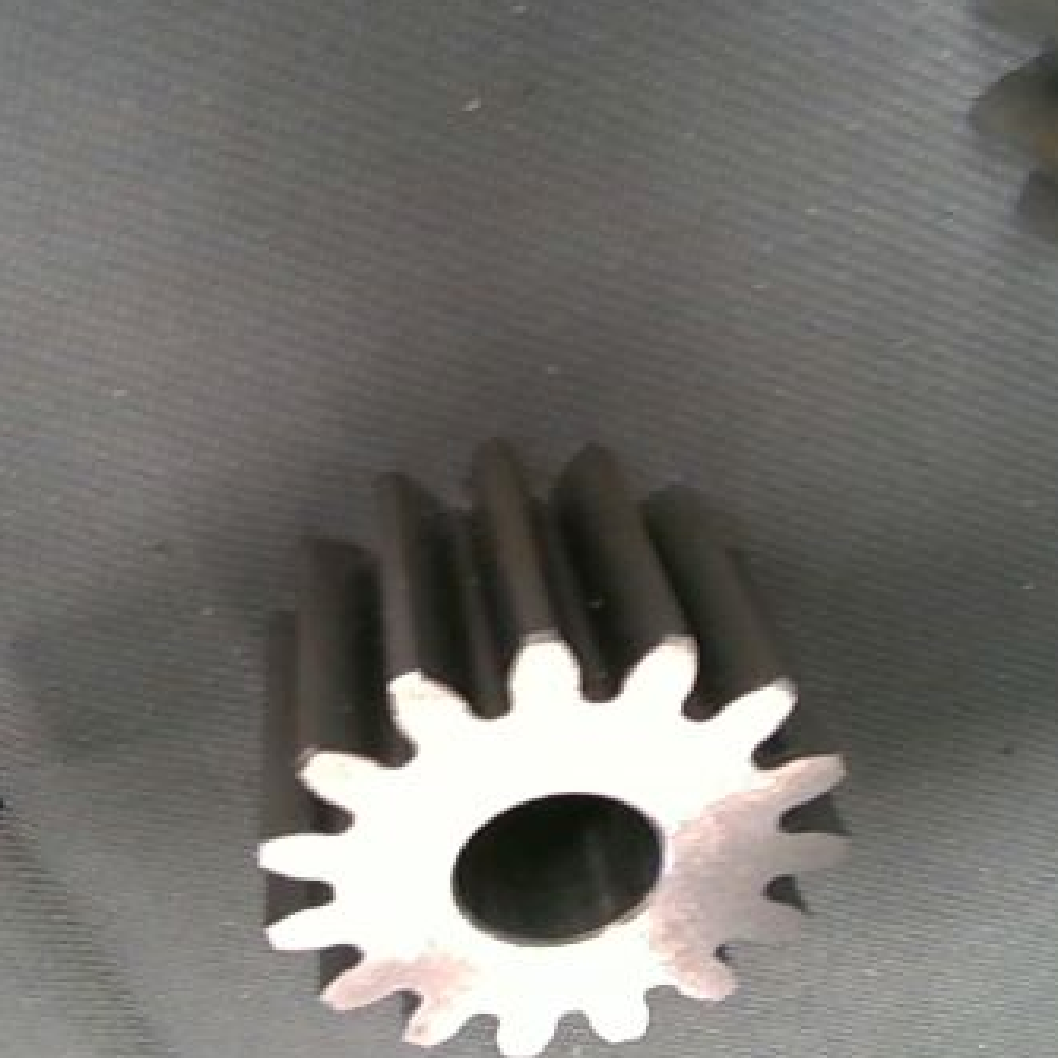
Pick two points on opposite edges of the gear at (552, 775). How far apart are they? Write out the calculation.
True size ≈ 3.9 cm
Edges: (552, 495), (552, 1034)
Apparent size = 1034 − 495 = 539 px
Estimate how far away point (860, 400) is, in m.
0.10
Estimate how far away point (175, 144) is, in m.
0.08
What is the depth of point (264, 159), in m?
0.08
